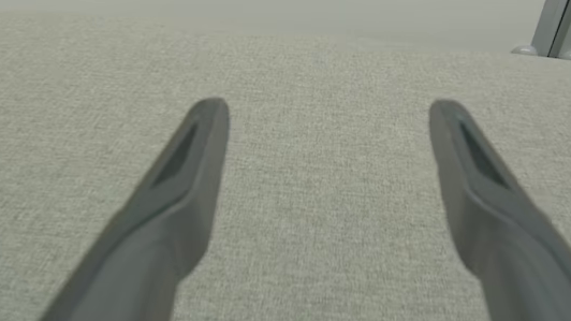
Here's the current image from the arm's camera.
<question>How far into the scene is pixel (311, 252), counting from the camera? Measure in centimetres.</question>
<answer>23.9</answer>
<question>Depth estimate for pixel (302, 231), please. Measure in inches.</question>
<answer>9.8</answer>
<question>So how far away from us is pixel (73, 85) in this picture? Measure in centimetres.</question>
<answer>34.9</answer>
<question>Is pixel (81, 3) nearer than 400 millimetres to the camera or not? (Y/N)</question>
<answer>N</answer>
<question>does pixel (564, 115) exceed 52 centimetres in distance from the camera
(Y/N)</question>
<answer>N</answer>
